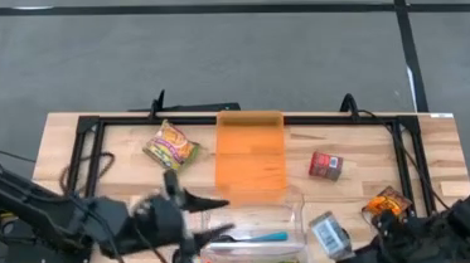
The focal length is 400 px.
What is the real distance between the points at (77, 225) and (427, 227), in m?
0.739
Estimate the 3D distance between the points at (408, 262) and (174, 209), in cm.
41.9
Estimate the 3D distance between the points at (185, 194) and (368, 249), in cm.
32.7
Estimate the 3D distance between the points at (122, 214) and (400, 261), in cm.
47.8
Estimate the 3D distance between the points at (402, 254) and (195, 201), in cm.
37.2
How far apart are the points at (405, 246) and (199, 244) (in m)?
0.362
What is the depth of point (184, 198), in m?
0.652
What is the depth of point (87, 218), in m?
0.552
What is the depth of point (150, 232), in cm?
61.6
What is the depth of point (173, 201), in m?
0.588
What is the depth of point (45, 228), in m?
0.871
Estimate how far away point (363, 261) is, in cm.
67.2
